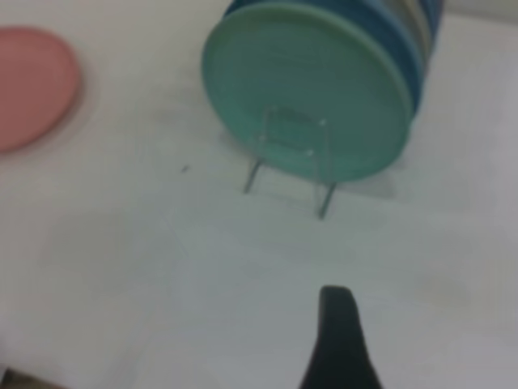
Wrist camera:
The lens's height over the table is 44.5 cm.
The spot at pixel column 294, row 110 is 7.8 cm above the table.
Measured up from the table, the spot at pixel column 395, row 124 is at 10.5 cm.
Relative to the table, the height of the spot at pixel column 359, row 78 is 14.1 cm.
